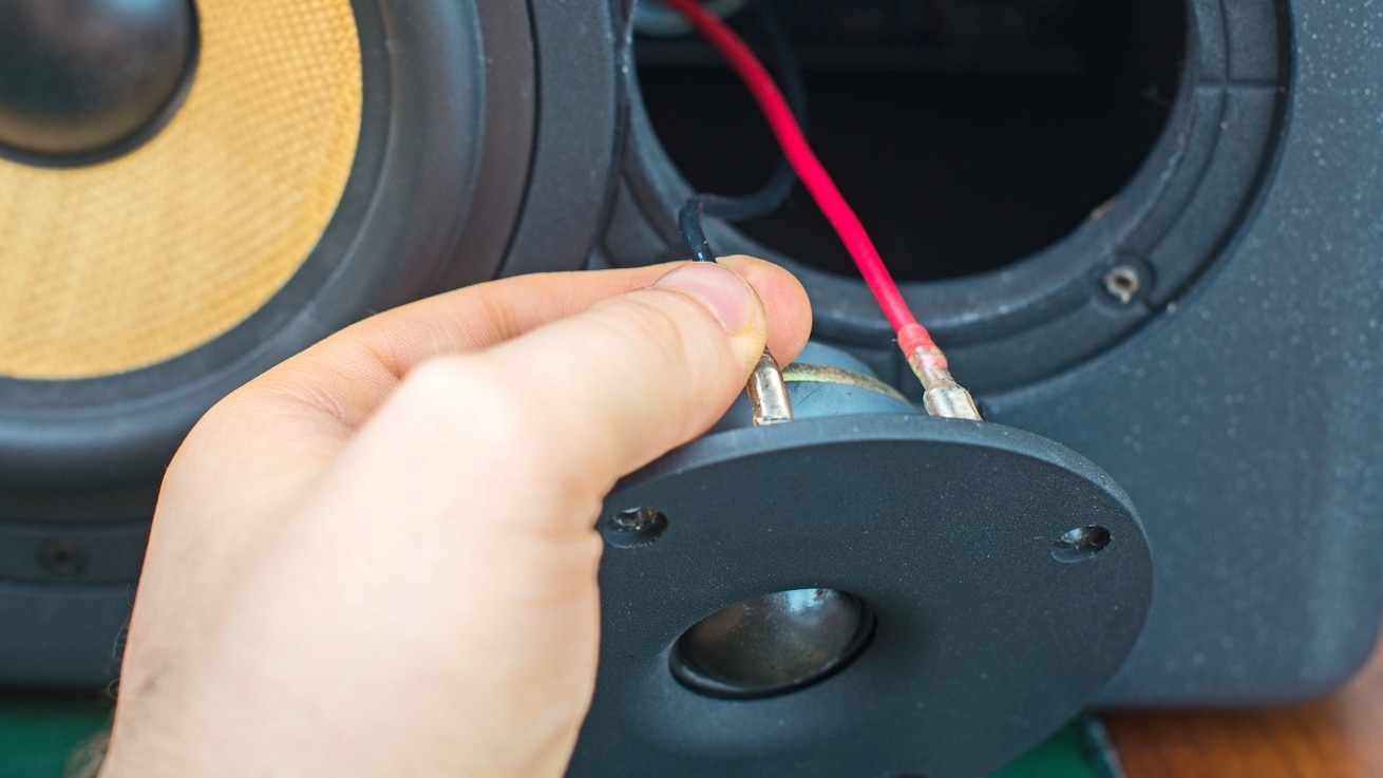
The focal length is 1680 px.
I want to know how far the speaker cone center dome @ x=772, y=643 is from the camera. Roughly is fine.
21 centimetres.
